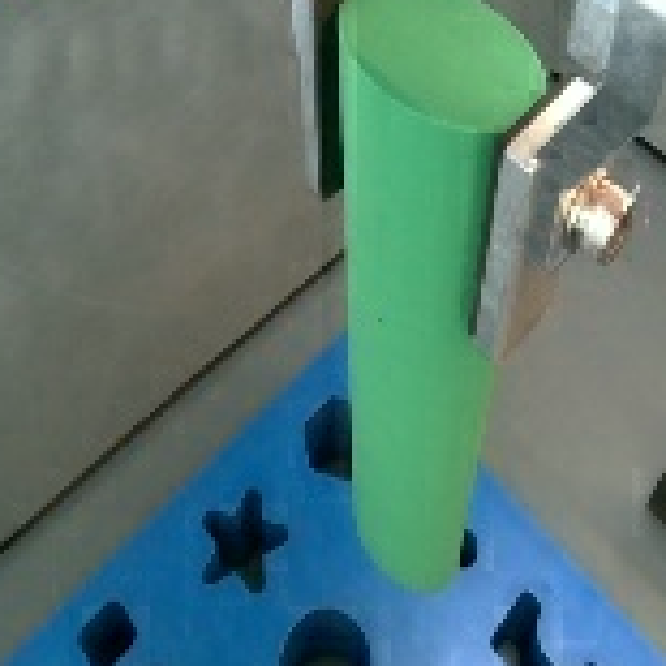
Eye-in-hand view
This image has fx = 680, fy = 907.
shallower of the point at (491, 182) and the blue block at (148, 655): the point at (491, 182)
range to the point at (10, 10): 395 millimetres
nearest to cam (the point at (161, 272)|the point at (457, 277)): the point at (457, 277)
